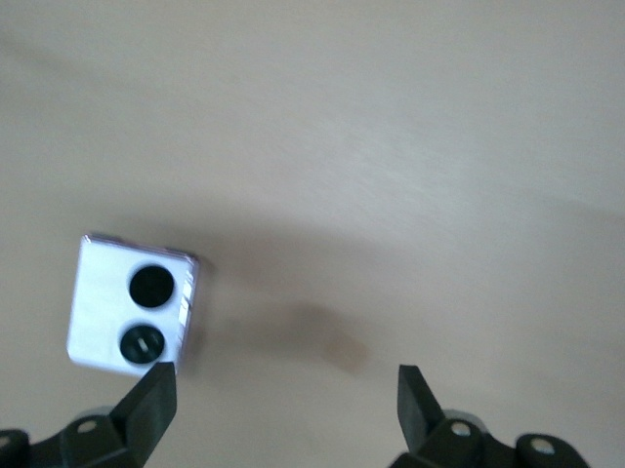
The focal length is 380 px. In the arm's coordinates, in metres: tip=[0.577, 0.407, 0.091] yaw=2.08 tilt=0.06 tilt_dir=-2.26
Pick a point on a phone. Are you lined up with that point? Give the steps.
Phone: at (133, 305)
Where the gripper would land: (301, 313)
Offset right in the image ≈ -0.106 m
Offset up in the image ≈ 0.011 m
Image right, in the arm's axes = (cos(yaw), sin(yaw)) = (cos(2.08), sin(2.08)) = (-0.487, 0.873)
Image up, in the arm's axes = (-sin(yaw), cos(yaw)) = (-0.873, -0.487)
Move = offset right * image right + offset up * image up = -0.106 * (-0.487, 0.873) + 0.011 * (-0.873, -0.487) = (0.042, -0.098) m
Goal = tip + move = (0.577, 0.407) + (0.042, -0.098) = (0.619, 0.309) m
Distance to move = sqrt(0.042^2 + (-0.098)^2) = 0.107 m
Lined up (within 0.02 m)? 0.107 >= 0.02, so no
